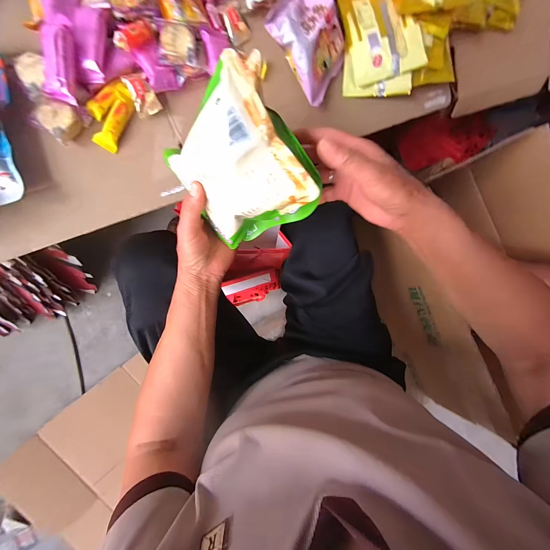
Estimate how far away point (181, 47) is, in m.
0.302
